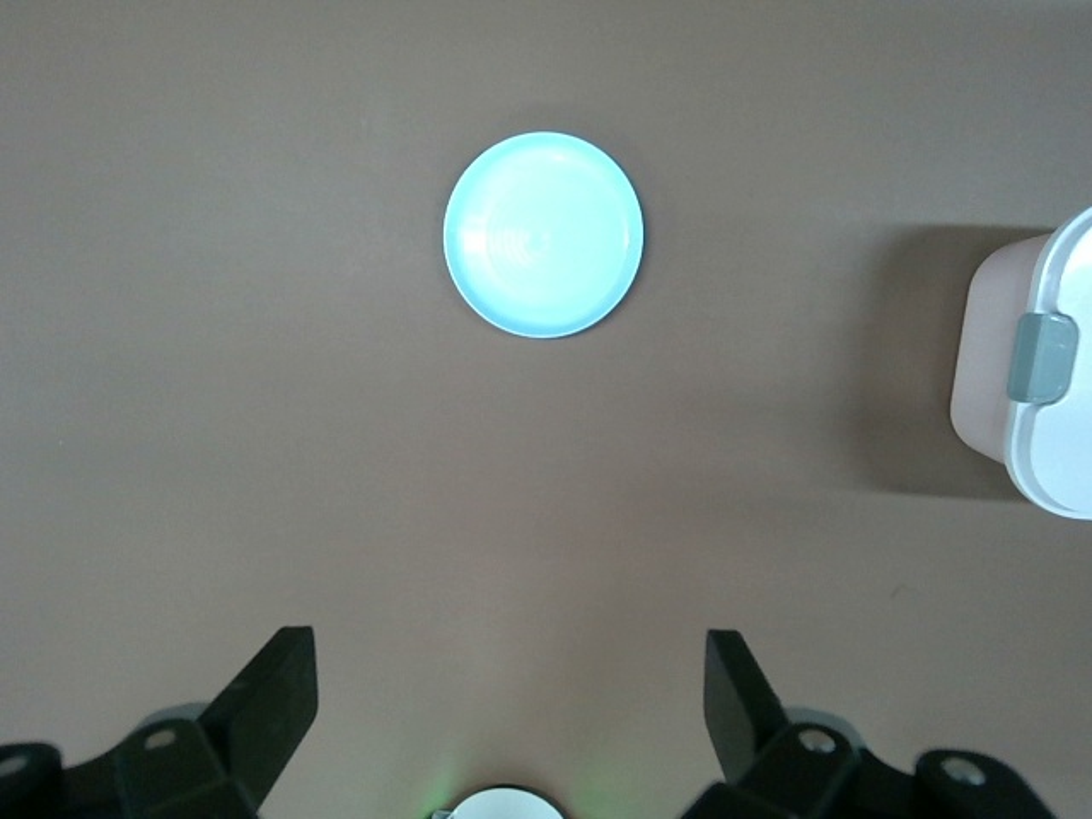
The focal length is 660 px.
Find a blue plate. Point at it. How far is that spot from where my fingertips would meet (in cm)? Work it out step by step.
Where the fingertips would meet: at (509, 666), depth ≈ 16.4 cm
Blue plate: at (543, 236), depth ≈ 62.4 cm
Ahead = object depth − fingertip depth = 62.4 − 16.4 = 46.0 cm
Right of the fingertips ≈ 0.3 cm
Down from the fingertips ≈ -23.2 cm
Distance = √(ahead² + right² + down²) = √(46.0² + 0.3² + (-23.2)²) = 51.5 cm
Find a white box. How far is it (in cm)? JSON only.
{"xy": [1045, 410], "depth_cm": 47.9}
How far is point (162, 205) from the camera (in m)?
0.644
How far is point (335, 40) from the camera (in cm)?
60.9
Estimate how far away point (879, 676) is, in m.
0.686
